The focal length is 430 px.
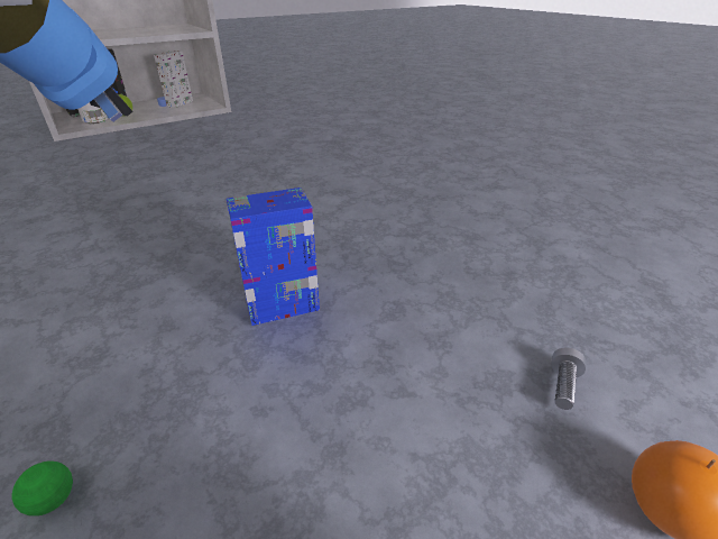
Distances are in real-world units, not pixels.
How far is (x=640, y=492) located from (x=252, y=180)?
2.994 ft

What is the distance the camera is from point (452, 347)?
0.573 m

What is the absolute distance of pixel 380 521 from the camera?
394mm

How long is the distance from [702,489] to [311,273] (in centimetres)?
45.7

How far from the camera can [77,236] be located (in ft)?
2.659

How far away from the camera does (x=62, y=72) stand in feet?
0.998

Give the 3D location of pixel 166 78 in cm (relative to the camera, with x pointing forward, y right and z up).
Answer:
(142.7, -64.3, 63.9)

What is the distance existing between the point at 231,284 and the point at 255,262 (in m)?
0.156

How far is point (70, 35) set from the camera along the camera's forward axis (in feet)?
0.961

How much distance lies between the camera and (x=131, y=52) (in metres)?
1.469

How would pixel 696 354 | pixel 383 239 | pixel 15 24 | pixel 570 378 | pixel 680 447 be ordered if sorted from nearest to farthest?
1. pixel 15 24
2. pixel 680 447
3. pixel 570 378
4. pixel 696 354
5. pixel 383 239

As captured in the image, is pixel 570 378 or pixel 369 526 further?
pixel 570 378

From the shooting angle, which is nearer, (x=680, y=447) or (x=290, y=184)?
(x=680, y=447)

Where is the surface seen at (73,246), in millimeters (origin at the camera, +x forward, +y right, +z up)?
(781, -522, 42)

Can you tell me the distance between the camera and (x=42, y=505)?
1.245ft

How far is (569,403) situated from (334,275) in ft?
1.262

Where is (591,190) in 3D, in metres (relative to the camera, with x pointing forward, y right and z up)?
(0.970, 0.529, 0.180)

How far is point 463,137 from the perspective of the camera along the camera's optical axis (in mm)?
1268

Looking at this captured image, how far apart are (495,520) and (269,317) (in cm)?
37.0

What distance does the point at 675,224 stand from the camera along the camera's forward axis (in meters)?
0.843

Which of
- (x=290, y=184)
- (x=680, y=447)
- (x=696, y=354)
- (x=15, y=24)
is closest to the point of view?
(x=15, y=24)

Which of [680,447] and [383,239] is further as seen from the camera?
[383,239]

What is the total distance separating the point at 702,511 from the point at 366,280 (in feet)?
1.559
